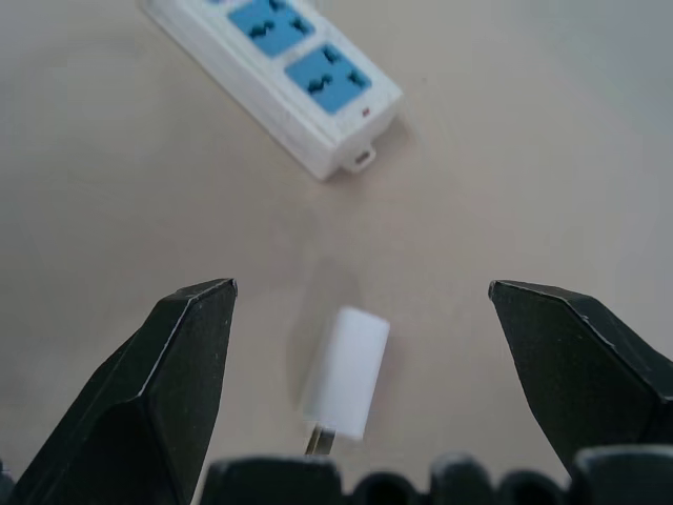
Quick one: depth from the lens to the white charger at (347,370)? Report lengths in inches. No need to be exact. about 7 in
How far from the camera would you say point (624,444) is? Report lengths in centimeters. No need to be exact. about 6 cm
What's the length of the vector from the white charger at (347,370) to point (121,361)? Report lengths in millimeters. about 117 mm
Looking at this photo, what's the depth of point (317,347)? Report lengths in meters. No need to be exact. about 0.20 m
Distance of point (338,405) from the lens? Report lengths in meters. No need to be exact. about 0.16 m
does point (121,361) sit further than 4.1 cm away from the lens yes
